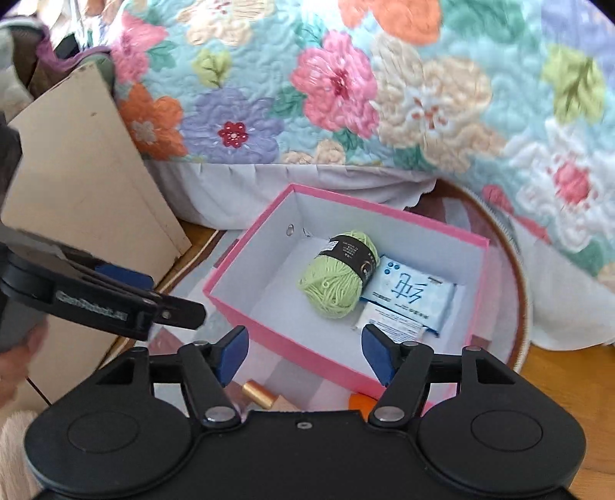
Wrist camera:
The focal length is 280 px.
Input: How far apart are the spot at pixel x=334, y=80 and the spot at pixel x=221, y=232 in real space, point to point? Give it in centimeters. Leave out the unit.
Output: 34.0
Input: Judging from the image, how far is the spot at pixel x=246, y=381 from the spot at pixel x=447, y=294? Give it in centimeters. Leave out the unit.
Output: 29.3
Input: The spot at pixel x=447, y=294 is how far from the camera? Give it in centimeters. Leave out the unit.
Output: 35.3
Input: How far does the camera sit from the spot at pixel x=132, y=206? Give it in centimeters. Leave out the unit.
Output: 38.0
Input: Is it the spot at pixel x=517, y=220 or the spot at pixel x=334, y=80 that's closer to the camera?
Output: spot at pixel x=517, y=220
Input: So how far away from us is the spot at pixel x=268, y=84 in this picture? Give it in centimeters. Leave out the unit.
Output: 34.5
